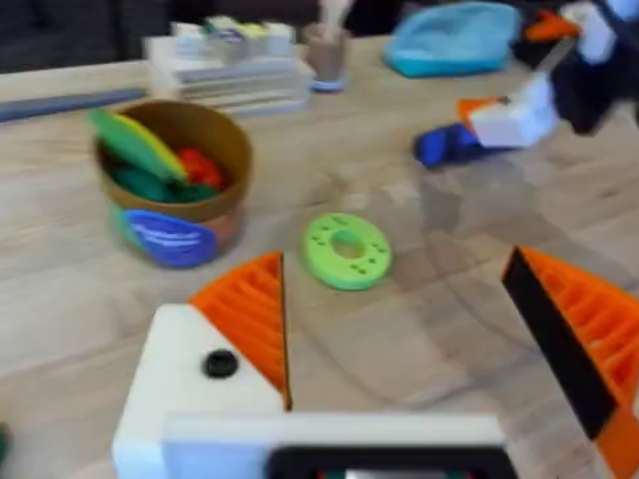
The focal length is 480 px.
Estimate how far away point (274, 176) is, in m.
0.564
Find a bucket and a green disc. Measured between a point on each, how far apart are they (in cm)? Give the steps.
Bucket: at (181, 233), depth ≈ 40.9 cm
Green disc: at (346, 252), depth ≈ 50.2 cm
Gap in the image plane ≈ 15.3 cm
Depth gap = 50.2 − 40.9 = 9.3 cm
Distance = √(gap in the image plane² + depth gap²) = √(15.3² + 9.3²) = 17.9 cm
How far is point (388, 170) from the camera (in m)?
0.602
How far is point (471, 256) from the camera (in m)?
0.535
